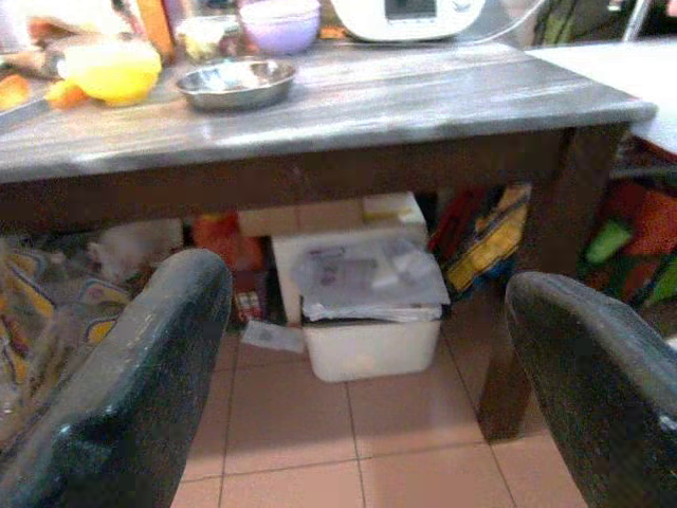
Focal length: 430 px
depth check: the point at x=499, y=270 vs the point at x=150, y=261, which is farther point at x=150, y=261
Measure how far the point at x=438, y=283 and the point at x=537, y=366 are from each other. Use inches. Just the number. 34.1
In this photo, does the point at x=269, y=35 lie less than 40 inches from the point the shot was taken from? Yes
